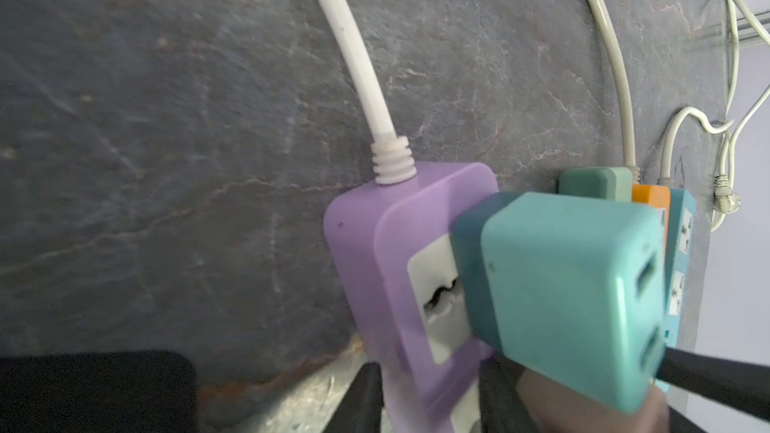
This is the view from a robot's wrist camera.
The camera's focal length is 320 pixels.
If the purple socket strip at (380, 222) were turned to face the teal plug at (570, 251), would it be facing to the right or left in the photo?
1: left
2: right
2
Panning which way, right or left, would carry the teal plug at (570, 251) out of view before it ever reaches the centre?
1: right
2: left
2
